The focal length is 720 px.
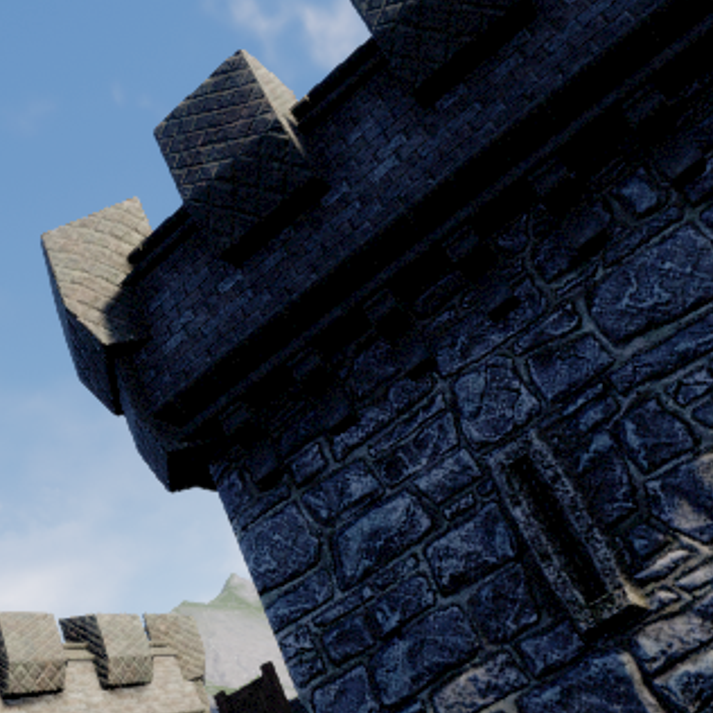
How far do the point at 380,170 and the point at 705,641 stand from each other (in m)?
5.46

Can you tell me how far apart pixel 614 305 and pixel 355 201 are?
2.88 m

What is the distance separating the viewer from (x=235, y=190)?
8.18m

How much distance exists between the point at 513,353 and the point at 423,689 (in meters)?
3.29

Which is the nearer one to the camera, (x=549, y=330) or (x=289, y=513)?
(x=549, y=330)

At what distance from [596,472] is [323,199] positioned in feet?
13.3

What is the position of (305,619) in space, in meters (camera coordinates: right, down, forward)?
(-0.51, 2.68, 7.11)

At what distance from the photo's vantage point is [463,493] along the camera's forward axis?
6676 mm

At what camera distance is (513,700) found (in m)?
5.76

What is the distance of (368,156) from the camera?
26.1 ft

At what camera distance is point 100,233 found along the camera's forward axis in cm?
966

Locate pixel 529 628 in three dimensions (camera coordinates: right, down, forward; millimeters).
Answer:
(1514, 2389, 5905)

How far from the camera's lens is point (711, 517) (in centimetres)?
545

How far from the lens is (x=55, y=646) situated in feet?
53.9

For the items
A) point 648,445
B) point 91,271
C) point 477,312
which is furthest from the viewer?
point 91,271

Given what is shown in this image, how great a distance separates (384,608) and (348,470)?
4.85 feet

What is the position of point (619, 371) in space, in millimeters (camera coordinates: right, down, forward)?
(2359, 139, 6293)

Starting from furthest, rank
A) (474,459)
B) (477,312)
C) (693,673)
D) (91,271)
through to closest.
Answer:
(91,271) > (477,312) > (474,459) > (693,673)

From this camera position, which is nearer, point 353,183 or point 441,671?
point 441,671

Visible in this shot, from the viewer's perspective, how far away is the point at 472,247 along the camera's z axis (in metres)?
7.12

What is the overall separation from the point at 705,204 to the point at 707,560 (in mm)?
3161

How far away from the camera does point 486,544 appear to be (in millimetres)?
6380

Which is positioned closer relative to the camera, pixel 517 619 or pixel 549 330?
pixel 517 619
